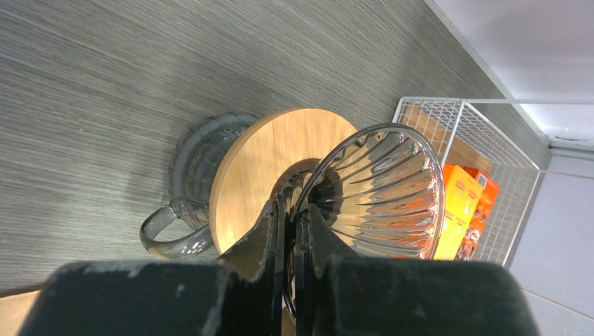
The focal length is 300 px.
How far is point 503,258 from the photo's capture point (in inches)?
28.80

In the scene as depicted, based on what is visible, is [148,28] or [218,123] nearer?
[148,28]

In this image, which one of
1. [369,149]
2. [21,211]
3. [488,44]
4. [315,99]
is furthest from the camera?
[488,44]

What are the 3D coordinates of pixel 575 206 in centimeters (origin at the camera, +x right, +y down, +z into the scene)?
(67.4, 9.1, 72.6)

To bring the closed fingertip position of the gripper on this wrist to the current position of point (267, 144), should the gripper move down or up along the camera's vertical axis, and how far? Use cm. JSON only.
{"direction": "up", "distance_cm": 3.2}

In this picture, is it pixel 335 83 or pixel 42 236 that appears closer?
pixel 42 236

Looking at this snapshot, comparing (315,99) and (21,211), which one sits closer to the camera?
(21,211)

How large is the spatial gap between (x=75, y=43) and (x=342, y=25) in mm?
231

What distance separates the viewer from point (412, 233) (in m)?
0.176

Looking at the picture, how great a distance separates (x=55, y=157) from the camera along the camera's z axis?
0.200m

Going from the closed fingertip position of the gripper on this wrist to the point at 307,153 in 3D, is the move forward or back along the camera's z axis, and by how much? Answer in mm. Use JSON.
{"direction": "forward", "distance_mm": 30}

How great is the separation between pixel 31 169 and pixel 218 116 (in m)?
0.130

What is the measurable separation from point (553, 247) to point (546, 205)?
4.10 inches

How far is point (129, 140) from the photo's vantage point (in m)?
0.223

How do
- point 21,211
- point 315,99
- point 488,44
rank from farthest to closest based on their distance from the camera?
point 488,44
point 315,99
point 21,211

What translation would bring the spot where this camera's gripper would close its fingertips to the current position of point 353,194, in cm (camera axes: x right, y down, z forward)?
(3.5, -0.3, 2.4)

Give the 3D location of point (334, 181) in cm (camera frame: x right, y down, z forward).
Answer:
(2.1, 0.7, 16.7)

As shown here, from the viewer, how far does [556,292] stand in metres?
0.718

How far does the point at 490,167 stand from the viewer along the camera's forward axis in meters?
0.544

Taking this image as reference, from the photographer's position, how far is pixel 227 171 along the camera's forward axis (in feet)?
0.529

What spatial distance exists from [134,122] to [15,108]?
65 mm

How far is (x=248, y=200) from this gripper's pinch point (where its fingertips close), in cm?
3.0

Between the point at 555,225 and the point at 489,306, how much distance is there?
95.7 centimetres

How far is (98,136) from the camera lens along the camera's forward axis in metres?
0.211

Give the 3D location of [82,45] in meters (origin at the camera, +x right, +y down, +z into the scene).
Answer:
(-0.140, -0.080, 0.195)

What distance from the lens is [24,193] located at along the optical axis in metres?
0.196

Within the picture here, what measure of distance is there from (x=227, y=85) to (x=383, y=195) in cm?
16.0
